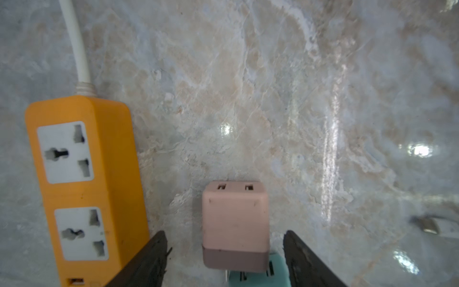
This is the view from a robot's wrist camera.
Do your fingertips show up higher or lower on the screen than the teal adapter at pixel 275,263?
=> higher
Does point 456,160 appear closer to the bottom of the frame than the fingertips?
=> no
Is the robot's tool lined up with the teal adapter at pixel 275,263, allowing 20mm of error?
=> no
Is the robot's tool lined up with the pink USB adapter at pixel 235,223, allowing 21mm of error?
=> yes
